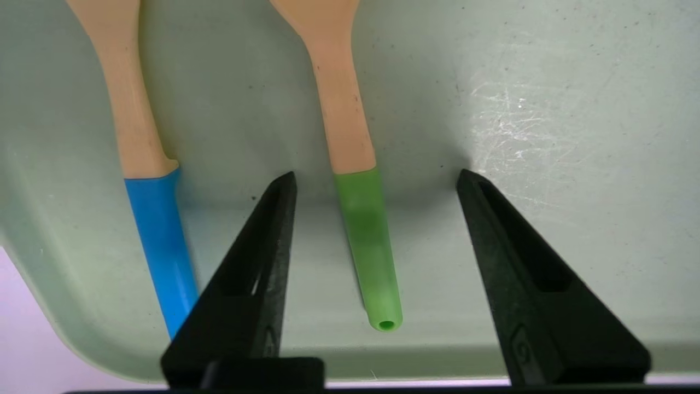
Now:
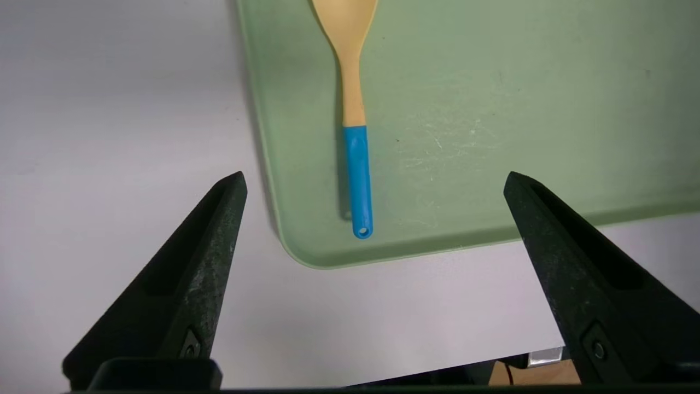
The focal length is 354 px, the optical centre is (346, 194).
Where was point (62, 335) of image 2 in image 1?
out of view
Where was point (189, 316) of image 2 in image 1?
on the gripper
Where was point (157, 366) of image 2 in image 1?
on the gripper
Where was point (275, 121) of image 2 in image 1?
[14, 148]
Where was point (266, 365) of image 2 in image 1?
out of view
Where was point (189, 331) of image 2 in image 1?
on the gripper
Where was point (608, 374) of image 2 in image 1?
on the gripper
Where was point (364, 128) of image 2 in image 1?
[161, 181]
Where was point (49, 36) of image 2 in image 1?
out of view
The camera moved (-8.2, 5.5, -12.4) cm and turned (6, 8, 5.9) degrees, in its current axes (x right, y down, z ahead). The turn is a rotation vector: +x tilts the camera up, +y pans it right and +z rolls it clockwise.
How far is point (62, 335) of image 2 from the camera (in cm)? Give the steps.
Match in image 1: out of view, so can't triangulate
Depth ≈ 26.9 cm
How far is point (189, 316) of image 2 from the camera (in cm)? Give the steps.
Match in image 1: it moves with the camera, so can't triangulate
Depth ≈ 7.5 cm
